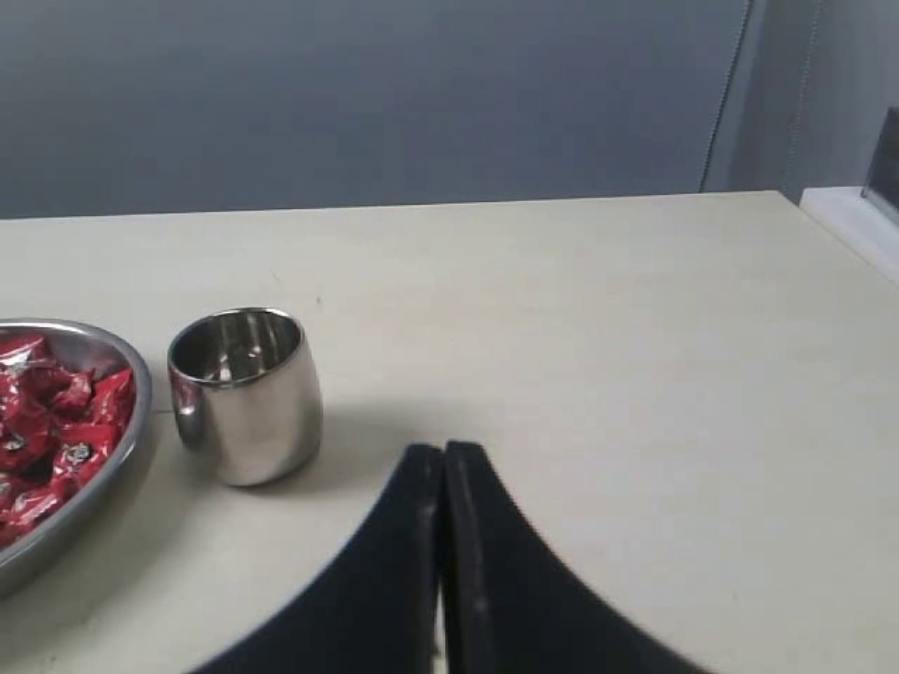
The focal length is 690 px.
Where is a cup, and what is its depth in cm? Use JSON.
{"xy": [246, 396], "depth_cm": 32.8}
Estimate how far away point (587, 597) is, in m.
0.073
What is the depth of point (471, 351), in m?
0.466
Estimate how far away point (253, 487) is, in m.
0.367
